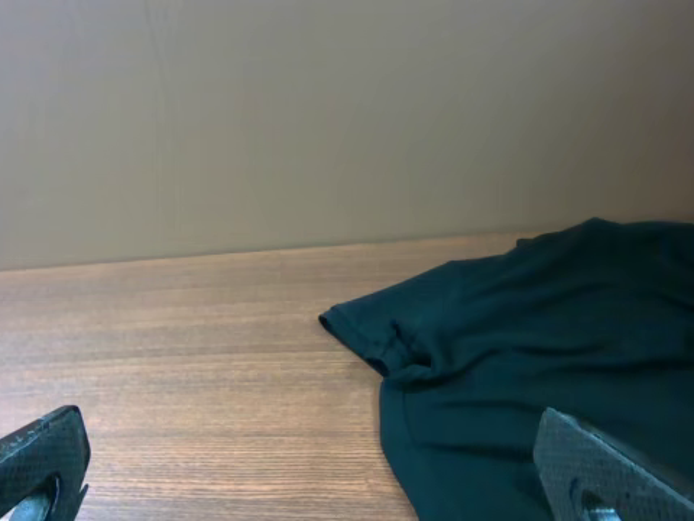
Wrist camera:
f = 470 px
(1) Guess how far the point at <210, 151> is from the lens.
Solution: 57.9 cm.
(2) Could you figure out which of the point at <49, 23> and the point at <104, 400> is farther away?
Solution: The point at <49, 23>.
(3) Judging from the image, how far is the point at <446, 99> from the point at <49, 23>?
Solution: 46.2 cm.
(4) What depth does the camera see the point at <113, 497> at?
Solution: 30.3 cm.
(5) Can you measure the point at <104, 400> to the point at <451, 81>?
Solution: 48.0 cm.
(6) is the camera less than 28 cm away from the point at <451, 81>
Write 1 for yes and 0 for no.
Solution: 0
